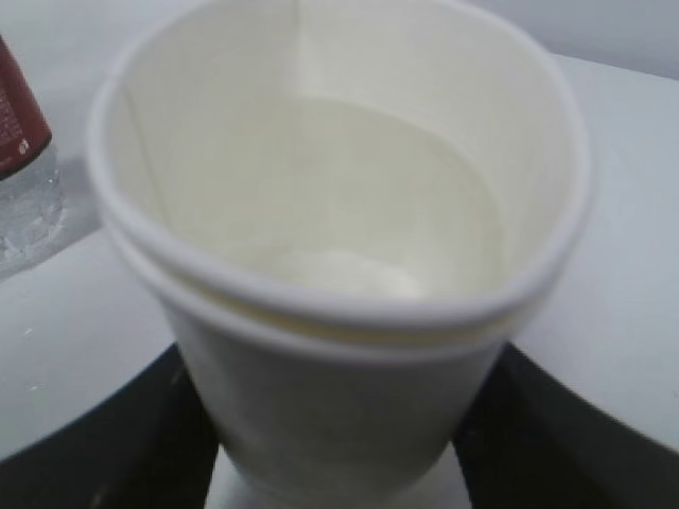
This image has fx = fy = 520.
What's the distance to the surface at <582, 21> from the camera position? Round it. About 31cm
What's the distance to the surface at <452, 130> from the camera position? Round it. About 11cm
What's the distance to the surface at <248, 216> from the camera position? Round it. About 12cm
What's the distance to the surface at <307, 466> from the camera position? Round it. About 9cm
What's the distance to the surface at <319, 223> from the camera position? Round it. About 14cm
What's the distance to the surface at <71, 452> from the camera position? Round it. About 7cm
